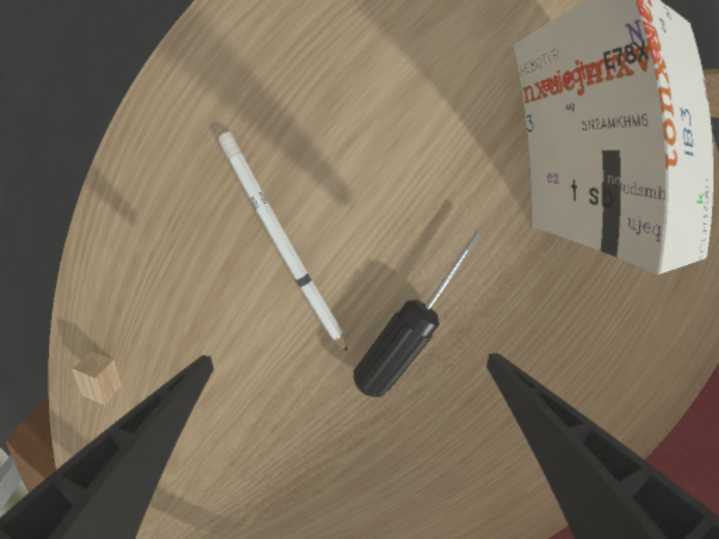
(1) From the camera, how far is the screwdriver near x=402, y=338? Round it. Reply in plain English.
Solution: The depth is 14 cm.
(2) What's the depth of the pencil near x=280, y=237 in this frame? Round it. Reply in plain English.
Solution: Maybe 13 cm.
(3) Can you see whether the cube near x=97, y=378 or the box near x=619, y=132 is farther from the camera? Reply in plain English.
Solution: The cube, by depth.
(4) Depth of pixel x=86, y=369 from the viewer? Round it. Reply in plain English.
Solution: I'd say 14 cm.
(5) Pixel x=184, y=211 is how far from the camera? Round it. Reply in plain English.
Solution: Pixel x=184, y=211 sits about 13 cm away.
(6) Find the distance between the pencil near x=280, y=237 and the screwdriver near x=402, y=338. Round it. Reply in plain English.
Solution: My estimate is 7 cm.
